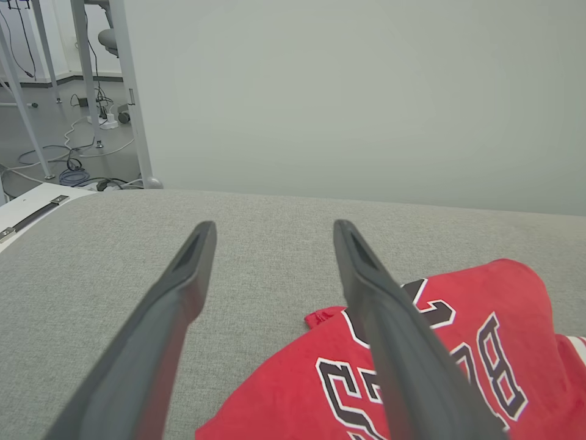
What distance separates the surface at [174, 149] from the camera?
668 millimetres
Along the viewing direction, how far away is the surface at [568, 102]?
602 millimetres
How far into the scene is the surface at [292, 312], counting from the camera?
278 millimetres
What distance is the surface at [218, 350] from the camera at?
240 millimetres
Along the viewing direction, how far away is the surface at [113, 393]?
52 millimetres
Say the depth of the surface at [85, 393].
51 millimetres
